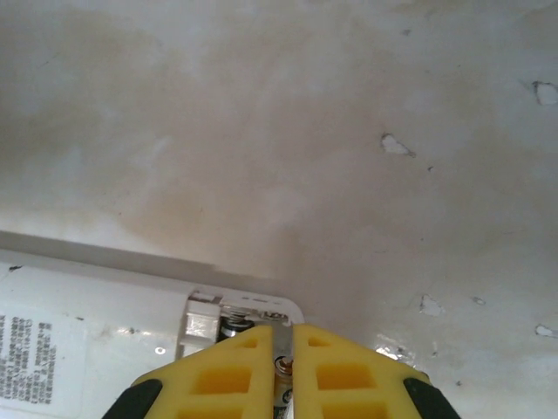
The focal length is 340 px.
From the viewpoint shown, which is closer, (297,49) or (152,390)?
(152,390)

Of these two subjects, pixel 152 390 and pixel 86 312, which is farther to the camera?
pixel 86 312

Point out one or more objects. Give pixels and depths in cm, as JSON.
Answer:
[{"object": "copper-tipped battery", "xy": [281, 365], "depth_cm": 10.0}, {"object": "face-down white plastic remote control", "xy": [86, 322], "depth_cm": 10.0}]

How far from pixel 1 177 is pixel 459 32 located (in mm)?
161

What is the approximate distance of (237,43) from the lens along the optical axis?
0.368ft

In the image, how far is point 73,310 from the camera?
10.1 centimetres

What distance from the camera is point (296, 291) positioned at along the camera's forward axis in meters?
0.115

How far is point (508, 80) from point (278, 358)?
11.3 cm

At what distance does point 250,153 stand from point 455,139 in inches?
2.62

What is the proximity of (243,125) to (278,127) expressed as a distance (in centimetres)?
1.2

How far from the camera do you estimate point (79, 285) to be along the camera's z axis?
0.335ft

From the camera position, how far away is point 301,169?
113 mm

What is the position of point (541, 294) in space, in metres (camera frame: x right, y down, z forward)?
(0.086, 0.027, 0.111)

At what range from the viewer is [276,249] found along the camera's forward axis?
114 millimetres

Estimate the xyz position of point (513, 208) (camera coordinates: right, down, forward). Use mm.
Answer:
(76, -2, 110)

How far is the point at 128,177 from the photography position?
115mm

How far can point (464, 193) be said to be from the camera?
0.363 feet
